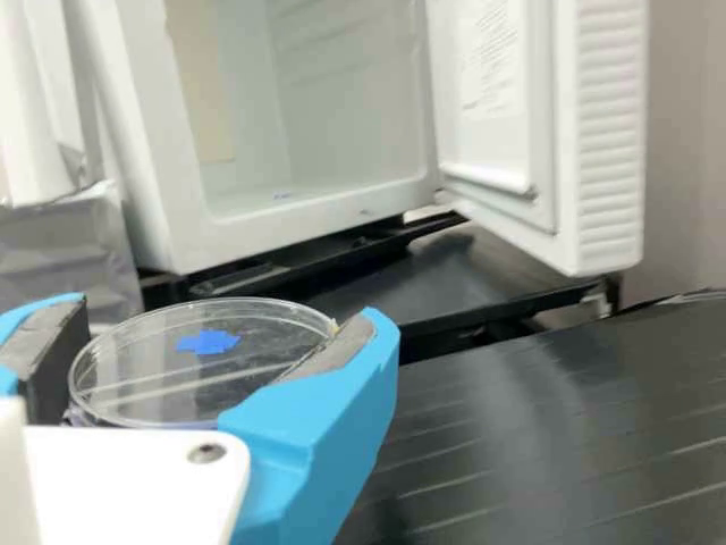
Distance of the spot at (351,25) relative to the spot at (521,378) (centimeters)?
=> ~51.9 cm
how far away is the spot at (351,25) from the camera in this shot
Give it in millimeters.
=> ~601 mm
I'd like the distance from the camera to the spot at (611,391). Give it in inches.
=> ~8.1 in
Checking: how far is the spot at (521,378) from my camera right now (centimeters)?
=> ~22.5 cm
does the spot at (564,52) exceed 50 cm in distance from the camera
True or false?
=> False
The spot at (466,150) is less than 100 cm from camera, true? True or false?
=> True
